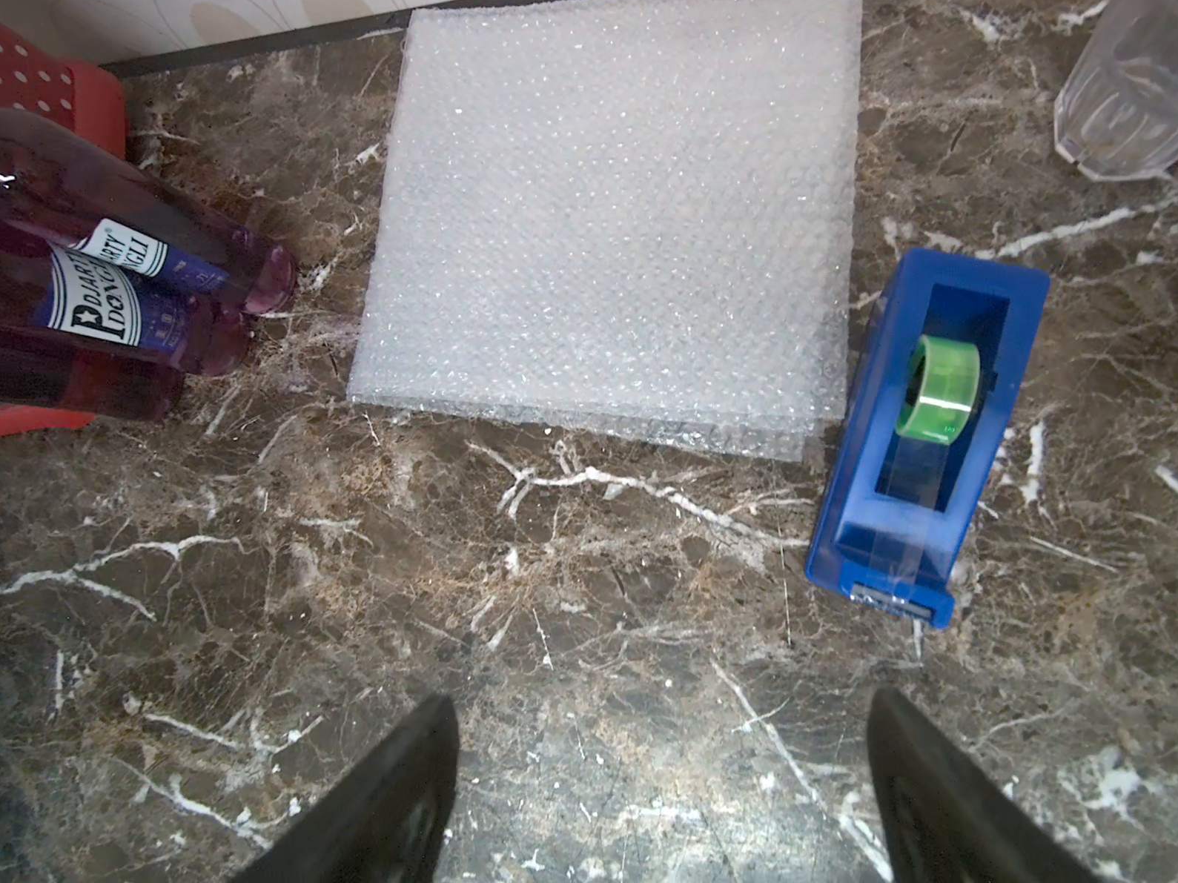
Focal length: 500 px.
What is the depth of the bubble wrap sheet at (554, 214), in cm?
32.8
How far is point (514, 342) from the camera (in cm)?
31.2
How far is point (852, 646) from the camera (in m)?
0.264
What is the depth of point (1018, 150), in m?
0.278
